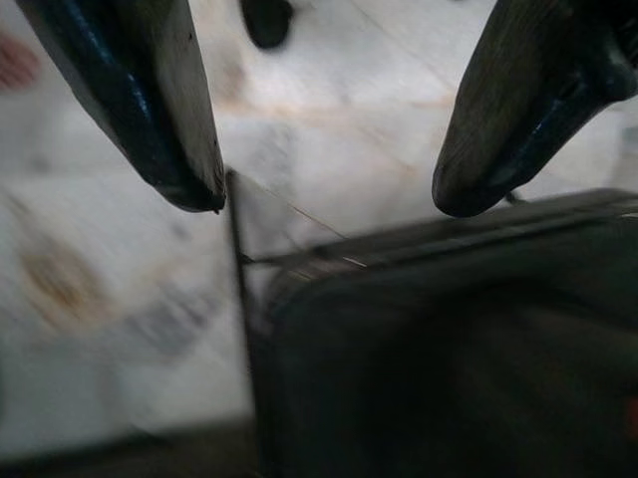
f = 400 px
Quick one: how much further out is the surface at (142, 295) than the surface at (349, 317), in millimeters? A rough figure will do.
Answer: 403
distance the surface at (142, 295) and the surface at (155, 447)
In millimeters, please. A rough figure will do.
Answer: 387
Give me the range from the camera to the surface at (45, 447). In millimeters, please. A rough figure will do.
Answer: 840
